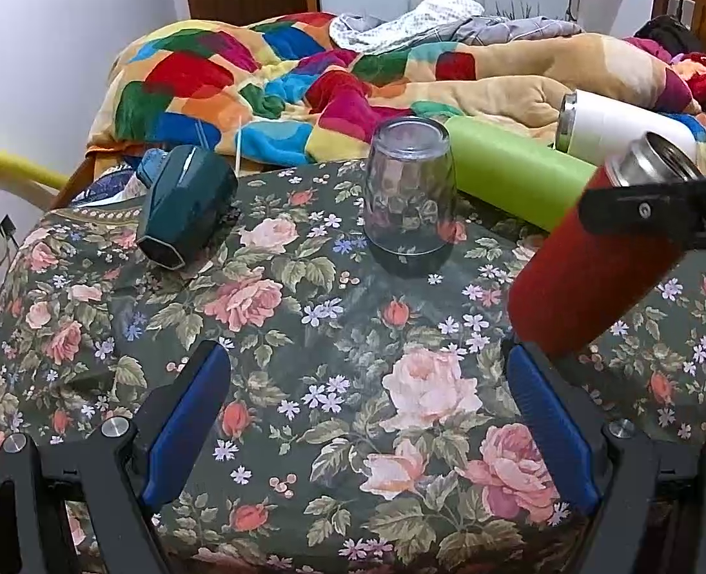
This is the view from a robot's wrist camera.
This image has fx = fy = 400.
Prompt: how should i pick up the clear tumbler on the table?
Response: grip it gently around the sides, since it could be breakable.

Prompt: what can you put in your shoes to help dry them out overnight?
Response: crumpled newspaper

Prompt: Compared to the red cup near [594, 270], how much farther from the lens is the dark teal cup near [185, 206]? Tell me briefly.
Response: by 13.7 cm

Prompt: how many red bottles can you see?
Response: there is one red bottle.

Prompt: Which of the patchwork quilt near [304, 83] or the green bottle near [517, 170] is the shorter distance from the camera? Answer in a sentence.
Response: The green bottle sits closer.

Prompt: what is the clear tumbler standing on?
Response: the floral tablecloth

